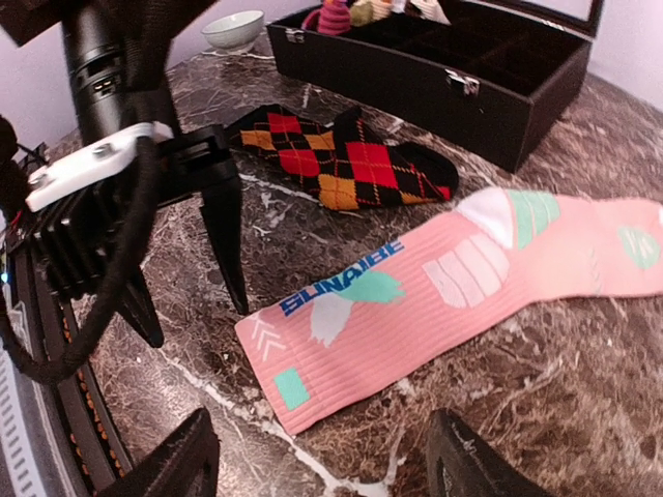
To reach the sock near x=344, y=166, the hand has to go right.
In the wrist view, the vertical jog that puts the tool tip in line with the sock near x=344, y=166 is 2.5 cm up.
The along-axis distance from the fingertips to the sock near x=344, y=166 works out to 22.6 cm.
